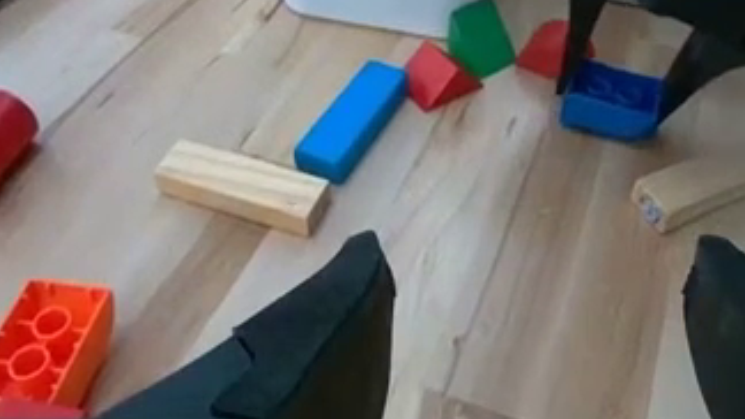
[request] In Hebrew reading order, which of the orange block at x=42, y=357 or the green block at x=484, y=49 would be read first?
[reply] The green block
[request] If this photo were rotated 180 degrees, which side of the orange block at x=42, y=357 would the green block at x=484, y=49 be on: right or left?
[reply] Left
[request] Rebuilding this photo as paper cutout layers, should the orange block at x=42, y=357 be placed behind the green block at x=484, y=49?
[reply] No
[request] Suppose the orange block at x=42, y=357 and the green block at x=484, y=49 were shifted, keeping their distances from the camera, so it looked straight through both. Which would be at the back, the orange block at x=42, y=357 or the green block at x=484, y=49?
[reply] The green block
